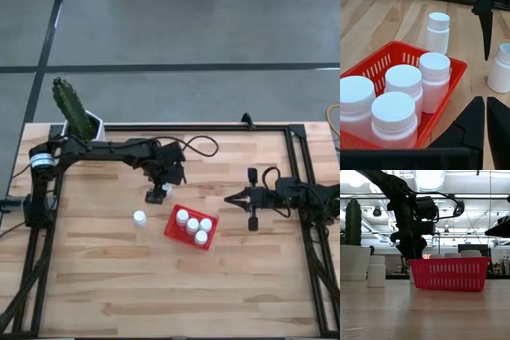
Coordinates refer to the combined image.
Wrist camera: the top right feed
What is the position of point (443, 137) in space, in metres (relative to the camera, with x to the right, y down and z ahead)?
(0.006, 0.016, 0.067)

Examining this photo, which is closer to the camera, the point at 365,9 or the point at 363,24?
the point at 363,24

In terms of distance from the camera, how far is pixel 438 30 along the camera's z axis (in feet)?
1.162

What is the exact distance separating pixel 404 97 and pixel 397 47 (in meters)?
0.124

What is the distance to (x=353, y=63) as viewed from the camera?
357mm

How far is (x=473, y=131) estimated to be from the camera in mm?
67

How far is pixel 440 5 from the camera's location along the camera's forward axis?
0.594 meters

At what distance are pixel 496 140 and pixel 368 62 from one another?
21.3 centimetres

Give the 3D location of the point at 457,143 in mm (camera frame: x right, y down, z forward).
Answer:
(10, 17, 61)

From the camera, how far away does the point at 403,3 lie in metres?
0.581

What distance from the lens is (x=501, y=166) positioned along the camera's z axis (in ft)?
0.252

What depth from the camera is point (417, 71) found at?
22.6cm

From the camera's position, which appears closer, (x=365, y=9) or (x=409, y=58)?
(x=409, y=58)

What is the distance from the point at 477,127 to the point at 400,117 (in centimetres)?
11.7

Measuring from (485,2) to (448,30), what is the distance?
0.114m

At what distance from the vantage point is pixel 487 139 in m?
0.248

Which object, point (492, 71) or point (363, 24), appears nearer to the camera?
point (492, 71)
